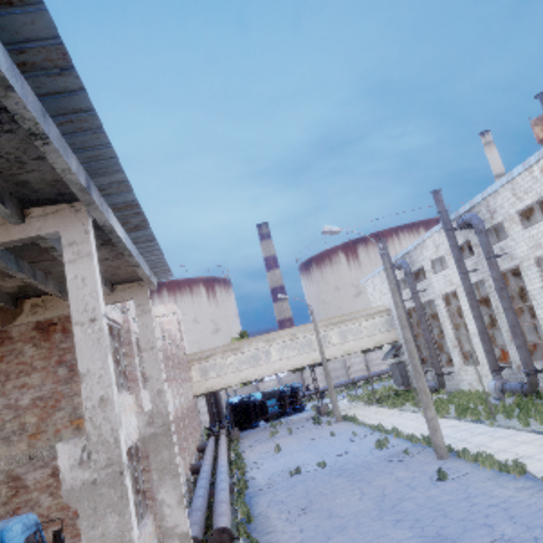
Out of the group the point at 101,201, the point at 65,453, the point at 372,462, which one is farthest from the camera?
the point at 372,462

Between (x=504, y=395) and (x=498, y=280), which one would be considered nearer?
(x=498, y=280)

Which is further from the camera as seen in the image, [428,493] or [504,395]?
[504,395]

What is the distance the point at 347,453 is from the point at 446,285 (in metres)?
15.0

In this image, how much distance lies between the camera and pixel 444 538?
1532 centimetres

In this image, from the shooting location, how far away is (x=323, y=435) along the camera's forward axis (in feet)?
134

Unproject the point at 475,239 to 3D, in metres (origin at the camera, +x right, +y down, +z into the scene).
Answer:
(12.53, -2.16, 34.58)

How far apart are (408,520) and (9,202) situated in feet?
48.8

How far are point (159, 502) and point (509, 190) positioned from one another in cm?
2323

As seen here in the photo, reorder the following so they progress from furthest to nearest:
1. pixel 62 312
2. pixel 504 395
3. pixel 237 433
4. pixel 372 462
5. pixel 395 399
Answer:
pixel 237 433
pixel 395 399
pixel 504 395
pixel 372 462
pixel 62 312

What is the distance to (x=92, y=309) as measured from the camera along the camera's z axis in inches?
322

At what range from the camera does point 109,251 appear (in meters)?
11.9

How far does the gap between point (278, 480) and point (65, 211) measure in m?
24.0

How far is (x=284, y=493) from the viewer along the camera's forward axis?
86.9 feet

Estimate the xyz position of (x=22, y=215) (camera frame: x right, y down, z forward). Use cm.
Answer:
(-342, -85, 823)

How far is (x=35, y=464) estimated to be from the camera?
1517 centimetres

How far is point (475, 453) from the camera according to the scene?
76.2 ft

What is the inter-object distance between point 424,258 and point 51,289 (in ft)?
113

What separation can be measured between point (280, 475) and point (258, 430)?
88.0 ft

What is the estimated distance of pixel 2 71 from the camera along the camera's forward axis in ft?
14.6

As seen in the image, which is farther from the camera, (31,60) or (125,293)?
(125,293)

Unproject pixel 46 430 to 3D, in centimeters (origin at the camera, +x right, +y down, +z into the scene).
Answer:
(-541, 367, 1531)

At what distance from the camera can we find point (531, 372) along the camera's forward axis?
30211 mm
